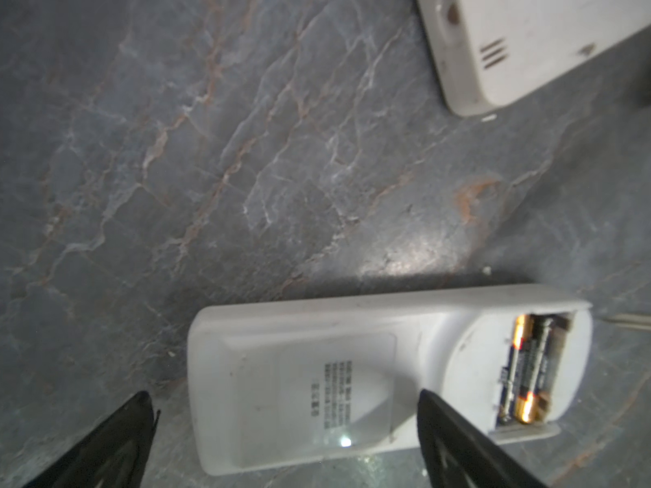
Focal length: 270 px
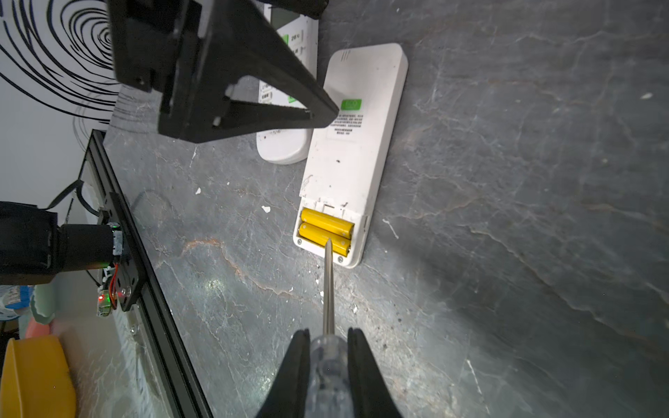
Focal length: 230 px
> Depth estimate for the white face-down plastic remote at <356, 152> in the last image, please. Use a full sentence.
The distance between the lens and the white face-down plastic remote at <356, 152> in the last image is 6.0 inches.
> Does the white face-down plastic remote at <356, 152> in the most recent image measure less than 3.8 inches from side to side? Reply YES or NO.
YES.
